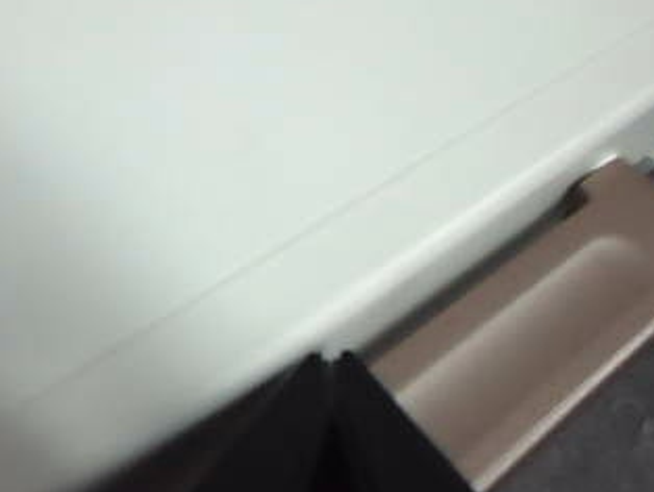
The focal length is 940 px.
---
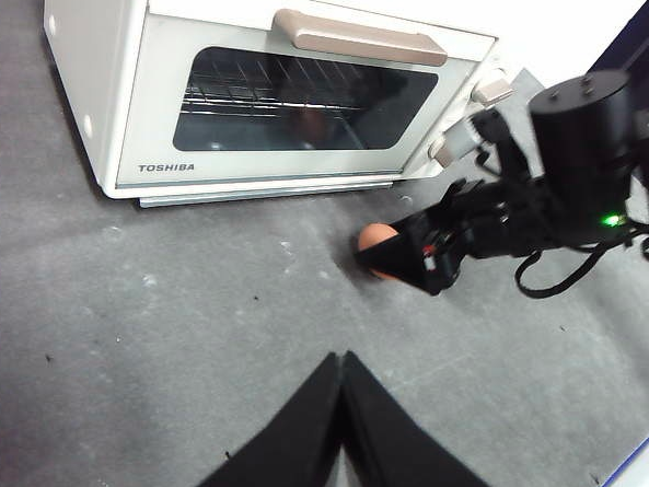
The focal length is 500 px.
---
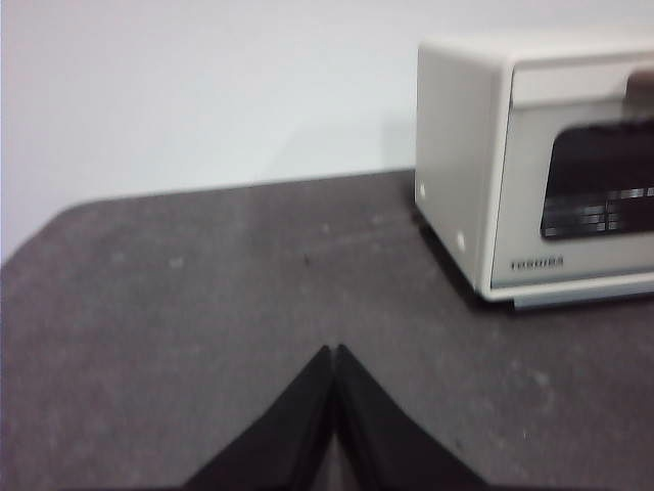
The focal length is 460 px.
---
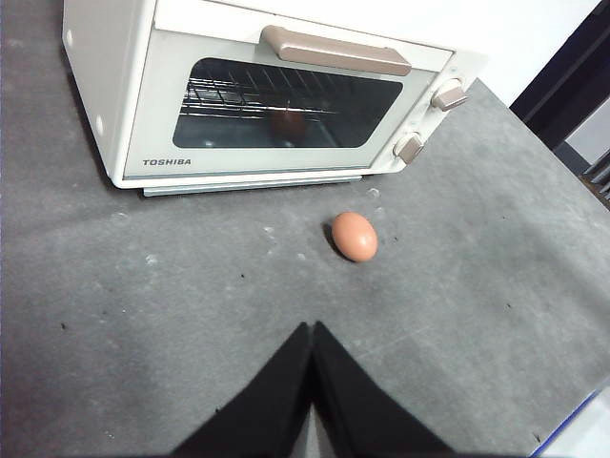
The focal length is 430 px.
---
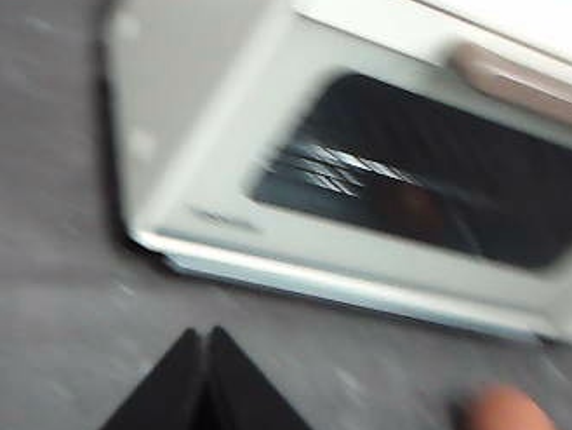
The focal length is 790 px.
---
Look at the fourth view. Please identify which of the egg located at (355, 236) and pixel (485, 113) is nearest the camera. egg located at (355, 236)
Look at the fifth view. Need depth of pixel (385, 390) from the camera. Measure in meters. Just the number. 0.466
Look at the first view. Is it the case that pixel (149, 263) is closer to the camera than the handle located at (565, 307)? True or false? true
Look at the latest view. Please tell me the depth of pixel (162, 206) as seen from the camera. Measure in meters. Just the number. 0.390
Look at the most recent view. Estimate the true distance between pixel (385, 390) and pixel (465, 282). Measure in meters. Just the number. 0.085
